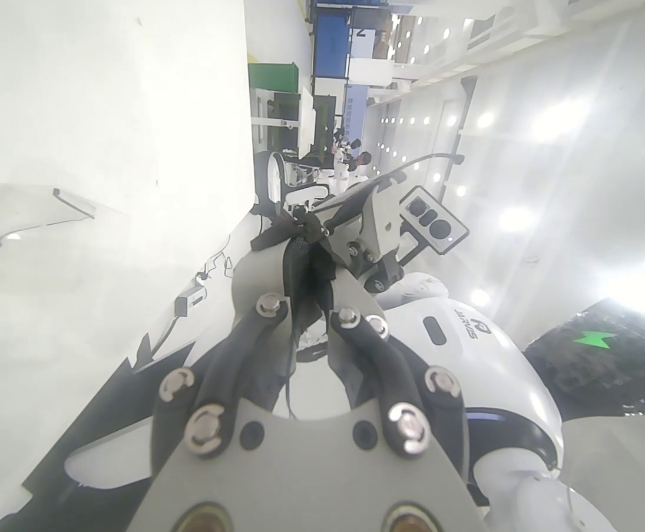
Seen from the camera, the point at (41,62) lies at a depth of 22.0 cm.
Between the point at (224,192) and the point at (254,389), the lens is nearest to the point at (254,389).
The range from the camera to the point at (135,12) is 31.1 cm.
The point at (224,192) lies at a distance from the point at (181,177) of about 19.8 cm.
Between the point at (364,12) and the point at (168,166), the one more in the foreground is the point at (168,166).
The point at (181,177) appears at a camera distance of 46.1 cm.
